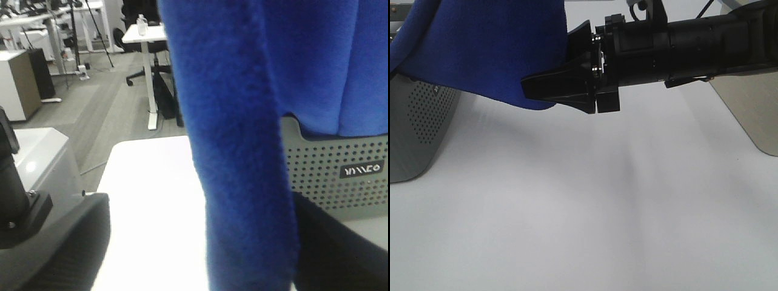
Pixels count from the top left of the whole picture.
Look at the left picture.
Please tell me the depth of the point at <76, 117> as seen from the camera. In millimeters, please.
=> 2381 mm
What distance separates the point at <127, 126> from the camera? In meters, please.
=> 2.207 m
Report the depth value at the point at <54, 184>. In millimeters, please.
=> 1242 mm
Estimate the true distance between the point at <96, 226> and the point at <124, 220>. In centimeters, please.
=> 40.0 cm
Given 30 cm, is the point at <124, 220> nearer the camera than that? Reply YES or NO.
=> NO
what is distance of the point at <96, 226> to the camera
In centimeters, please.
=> 10.9 cm
